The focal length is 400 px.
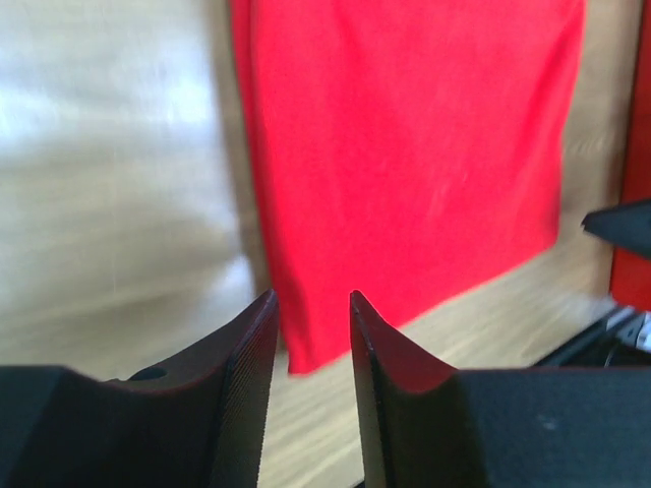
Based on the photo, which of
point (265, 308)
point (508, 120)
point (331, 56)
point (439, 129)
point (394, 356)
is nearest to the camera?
point (394, 356)

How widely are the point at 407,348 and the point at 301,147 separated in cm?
11.4

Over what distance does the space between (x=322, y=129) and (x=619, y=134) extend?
1.154ft

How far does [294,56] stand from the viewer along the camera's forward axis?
0.168 metres

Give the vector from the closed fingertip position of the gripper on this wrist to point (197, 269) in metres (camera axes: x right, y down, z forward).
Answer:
(-0.050, -0.010, 0.022)

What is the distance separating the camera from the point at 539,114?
0.897 feet

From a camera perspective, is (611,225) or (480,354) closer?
(611,225)

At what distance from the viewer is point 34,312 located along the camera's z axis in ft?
0.460

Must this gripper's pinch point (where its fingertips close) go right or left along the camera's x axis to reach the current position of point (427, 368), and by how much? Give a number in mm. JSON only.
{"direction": "right", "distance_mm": 25}

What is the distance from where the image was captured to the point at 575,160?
34.0 cm

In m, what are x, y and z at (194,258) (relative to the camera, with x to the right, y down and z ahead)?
(-0.057, 0.004, 0.170)

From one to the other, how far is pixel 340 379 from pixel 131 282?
0.129m

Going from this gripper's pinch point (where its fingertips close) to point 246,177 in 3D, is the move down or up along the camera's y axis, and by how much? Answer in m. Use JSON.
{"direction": "up", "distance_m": 0.050}

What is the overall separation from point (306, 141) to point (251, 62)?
0.128ft

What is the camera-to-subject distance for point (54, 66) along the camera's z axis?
131 mm

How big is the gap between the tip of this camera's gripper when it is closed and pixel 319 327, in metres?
0.049

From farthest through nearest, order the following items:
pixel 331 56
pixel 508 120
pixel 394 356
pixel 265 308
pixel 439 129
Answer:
pixel 508 120, pixel 439 129, pixel 331 56, pixel 265 308, pixel 394 356

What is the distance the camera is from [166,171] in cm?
15.7

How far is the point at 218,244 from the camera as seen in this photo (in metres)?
0.174

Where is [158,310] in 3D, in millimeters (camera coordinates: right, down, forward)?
(-71, 26, 165)

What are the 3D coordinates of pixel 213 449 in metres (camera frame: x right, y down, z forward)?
(-0.020, 0.035, 0.068)

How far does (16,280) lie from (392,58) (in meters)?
0.189

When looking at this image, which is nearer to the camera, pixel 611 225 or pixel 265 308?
pixel 265 308

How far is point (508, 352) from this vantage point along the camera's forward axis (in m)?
0.335

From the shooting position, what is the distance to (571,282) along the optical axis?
0.380 metres

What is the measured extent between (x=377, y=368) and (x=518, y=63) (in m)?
0.261
